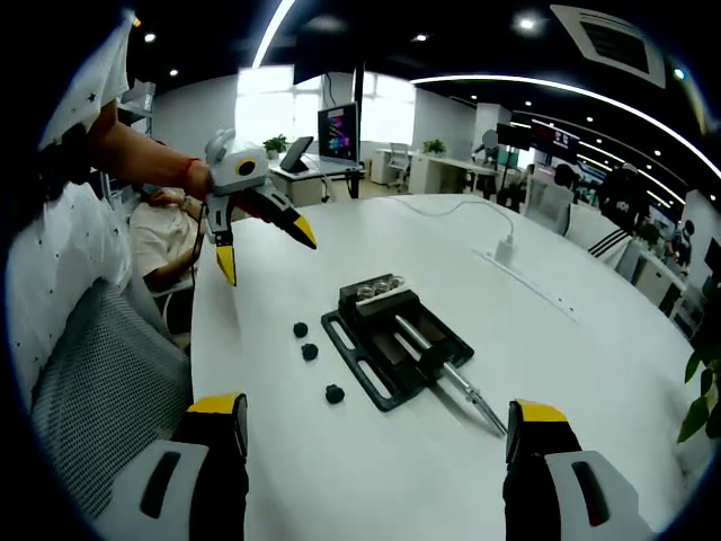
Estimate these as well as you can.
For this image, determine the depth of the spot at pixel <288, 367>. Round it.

Roughly 0.24 m.

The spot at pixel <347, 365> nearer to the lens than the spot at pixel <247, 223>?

Yes.

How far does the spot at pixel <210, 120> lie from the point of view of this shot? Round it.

It's 2.52 m away.

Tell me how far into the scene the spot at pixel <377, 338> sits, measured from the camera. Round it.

That's 0.25 m.

